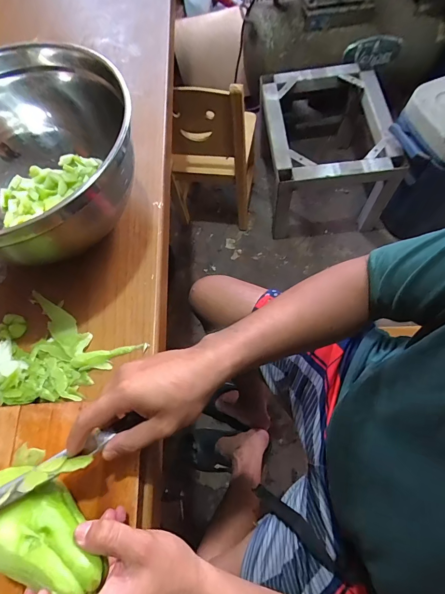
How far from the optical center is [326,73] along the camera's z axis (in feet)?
4.08

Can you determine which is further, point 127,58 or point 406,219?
point 406,219

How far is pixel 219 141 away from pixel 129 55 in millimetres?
366

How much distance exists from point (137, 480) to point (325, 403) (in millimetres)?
320

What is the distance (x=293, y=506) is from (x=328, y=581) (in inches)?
4.00

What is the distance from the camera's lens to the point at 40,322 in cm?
45.9

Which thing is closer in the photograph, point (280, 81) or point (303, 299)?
point (303, 299)

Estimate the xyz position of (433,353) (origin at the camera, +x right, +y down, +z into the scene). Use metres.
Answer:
(0.189, 0.051, 0.298)

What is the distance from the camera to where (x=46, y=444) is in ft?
1.23

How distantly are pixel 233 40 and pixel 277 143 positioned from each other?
3.907ft

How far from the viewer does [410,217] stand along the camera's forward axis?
1272 millimetres

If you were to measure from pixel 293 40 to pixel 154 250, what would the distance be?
1.37m

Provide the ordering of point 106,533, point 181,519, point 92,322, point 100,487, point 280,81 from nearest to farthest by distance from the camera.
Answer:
point 106,533, point 100,487, point 92,322, point 181,519, point 280,81

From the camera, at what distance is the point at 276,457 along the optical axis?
3.542 feet

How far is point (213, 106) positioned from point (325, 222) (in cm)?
72.3

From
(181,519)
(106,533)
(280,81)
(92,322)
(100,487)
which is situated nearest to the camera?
(106,533)

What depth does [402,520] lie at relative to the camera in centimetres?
30.4

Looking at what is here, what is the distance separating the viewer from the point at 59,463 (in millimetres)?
308

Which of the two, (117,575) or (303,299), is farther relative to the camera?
(303,299)

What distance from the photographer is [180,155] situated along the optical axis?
108.3 cm

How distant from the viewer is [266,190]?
151.4 cm

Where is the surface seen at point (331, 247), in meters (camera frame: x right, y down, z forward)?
(0.449, -0.205, 1.358)

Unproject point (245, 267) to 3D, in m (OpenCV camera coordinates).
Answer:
(0.091, -0.116, 1.313)
